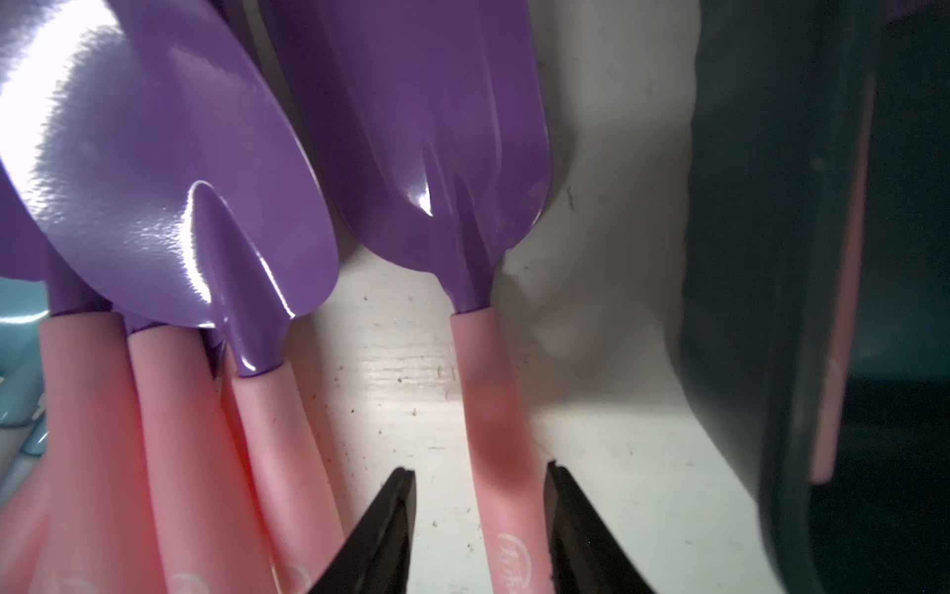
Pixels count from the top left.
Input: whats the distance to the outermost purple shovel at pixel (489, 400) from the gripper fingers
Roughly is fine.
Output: 0.02 meters
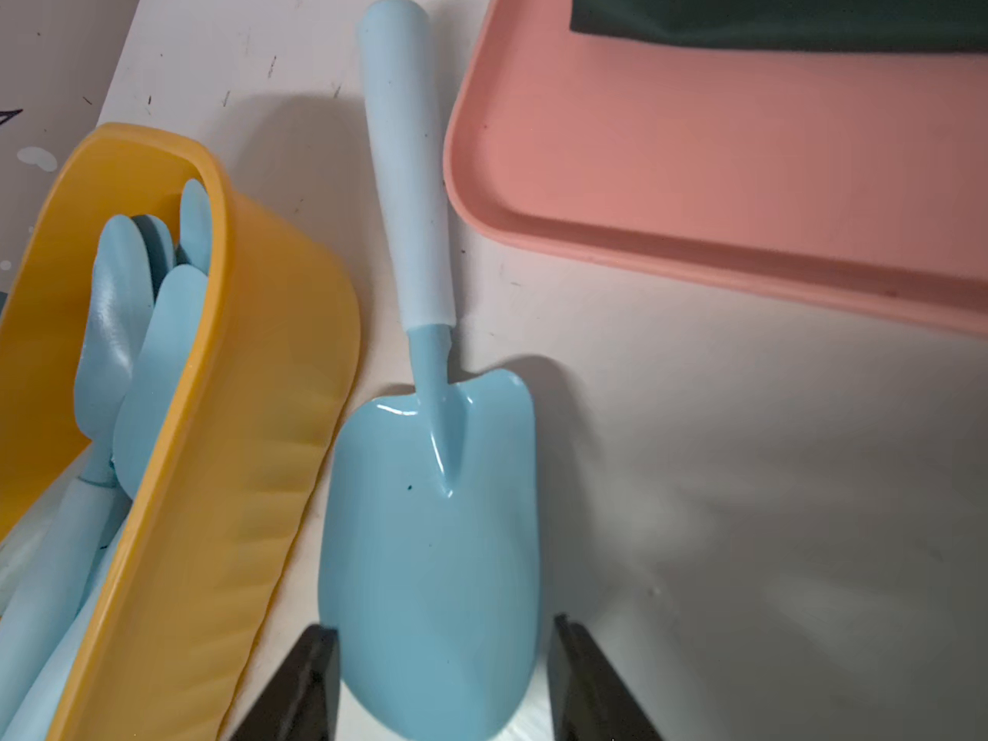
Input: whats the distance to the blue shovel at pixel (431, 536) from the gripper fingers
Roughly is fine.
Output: 0.05 meters
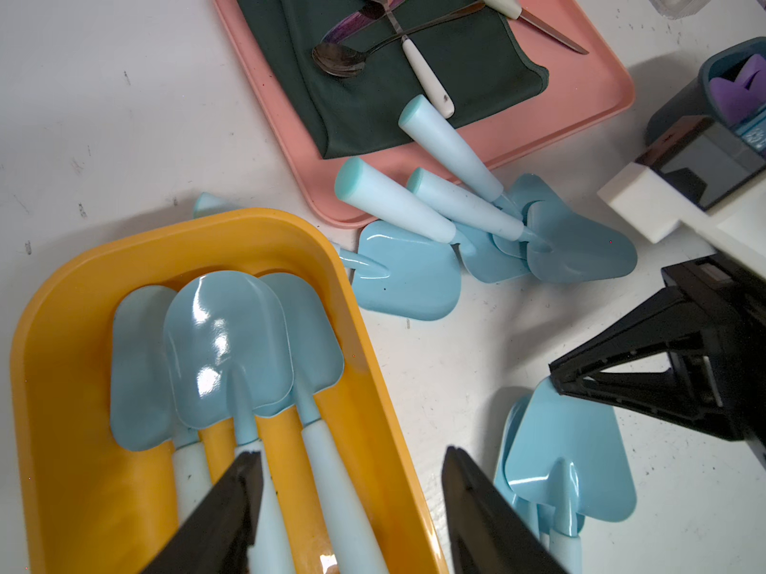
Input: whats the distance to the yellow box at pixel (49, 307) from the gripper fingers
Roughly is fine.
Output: 0.17 meters
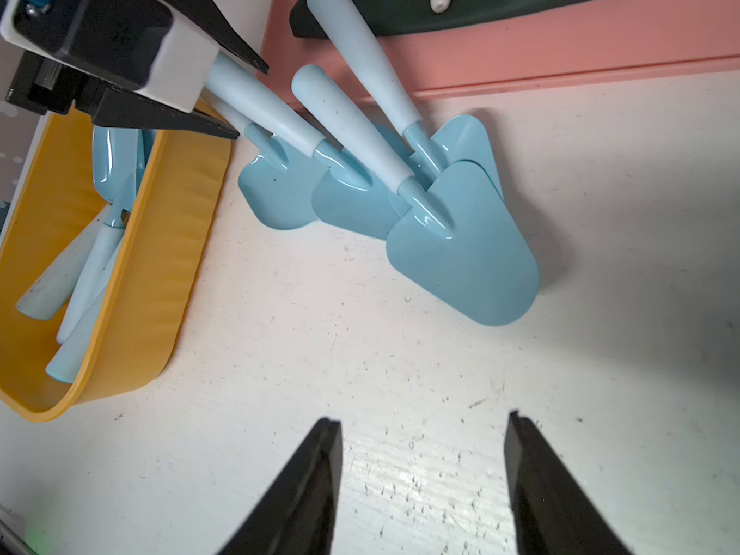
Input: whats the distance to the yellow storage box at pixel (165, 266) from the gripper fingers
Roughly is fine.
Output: 0.26 meters
